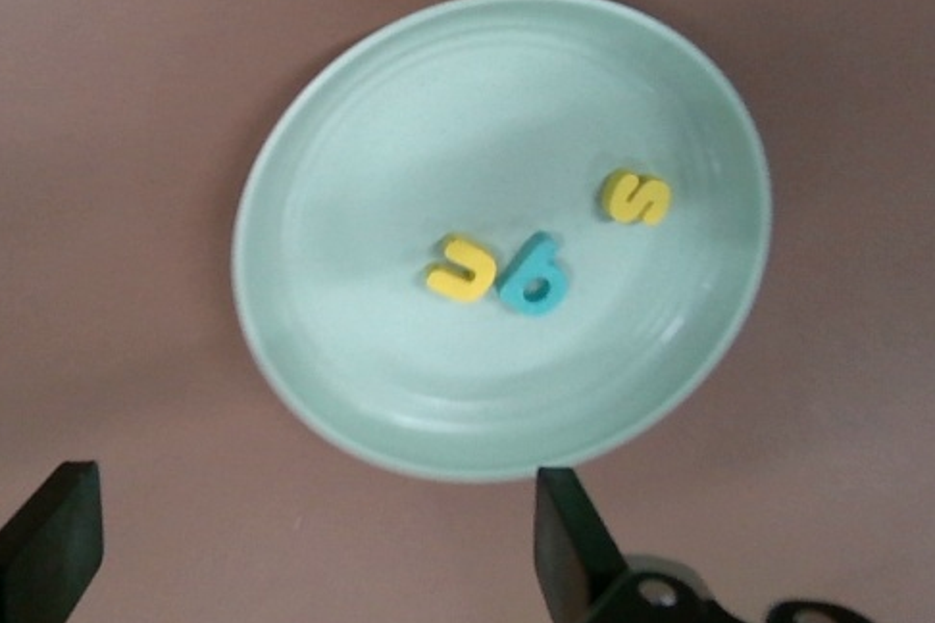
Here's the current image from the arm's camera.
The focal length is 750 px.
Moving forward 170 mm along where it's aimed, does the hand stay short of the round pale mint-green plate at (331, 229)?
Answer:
No
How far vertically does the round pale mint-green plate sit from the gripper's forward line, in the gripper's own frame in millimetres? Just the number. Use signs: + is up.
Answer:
+38
